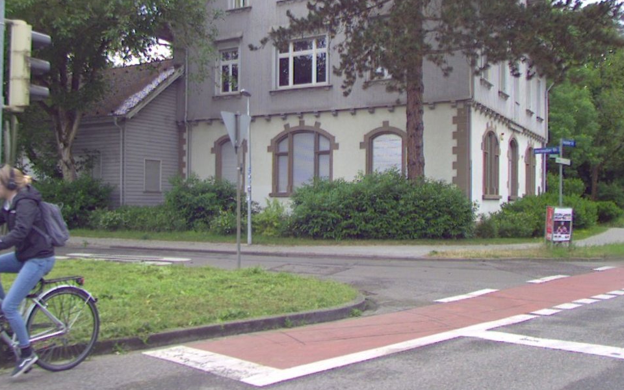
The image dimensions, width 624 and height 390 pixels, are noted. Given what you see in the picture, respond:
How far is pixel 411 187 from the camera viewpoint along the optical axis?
2079 cm

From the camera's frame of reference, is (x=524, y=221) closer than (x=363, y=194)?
No

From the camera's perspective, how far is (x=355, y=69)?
2078 cm

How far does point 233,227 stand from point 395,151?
7.20 metres

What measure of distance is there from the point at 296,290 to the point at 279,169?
59.4 ft

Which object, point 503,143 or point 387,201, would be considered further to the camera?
point 503,143

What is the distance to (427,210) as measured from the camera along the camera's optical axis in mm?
20436

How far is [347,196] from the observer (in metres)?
20.3

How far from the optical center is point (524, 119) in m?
31.7

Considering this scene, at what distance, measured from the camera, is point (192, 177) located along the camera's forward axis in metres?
23.7

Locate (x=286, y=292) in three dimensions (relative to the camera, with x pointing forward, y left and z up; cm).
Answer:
(909, 38, -132)

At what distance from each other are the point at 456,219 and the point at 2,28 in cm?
1645

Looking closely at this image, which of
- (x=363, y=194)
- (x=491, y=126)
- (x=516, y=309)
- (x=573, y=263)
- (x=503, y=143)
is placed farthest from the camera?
(x=503, y=143)

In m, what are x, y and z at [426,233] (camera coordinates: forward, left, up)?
(20.68, -3.54, -1.15)

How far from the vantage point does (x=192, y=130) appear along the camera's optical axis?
29.1 metres

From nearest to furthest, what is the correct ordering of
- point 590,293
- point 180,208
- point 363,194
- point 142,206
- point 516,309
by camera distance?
1. point 516,309
2. point 590,293
3. point 363,194
4. point 180,208
5. point 142,206

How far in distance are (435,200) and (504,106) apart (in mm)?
9185

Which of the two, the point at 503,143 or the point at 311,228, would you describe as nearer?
the point at 311,228

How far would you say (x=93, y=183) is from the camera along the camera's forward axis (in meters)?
25.8

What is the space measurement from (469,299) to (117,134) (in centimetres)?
1986

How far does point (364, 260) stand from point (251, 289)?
7.23 meters

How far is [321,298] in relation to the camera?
8.91 metres

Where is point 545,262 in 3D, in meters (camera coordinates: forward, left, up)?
(15.17, -5.20, -1.46)
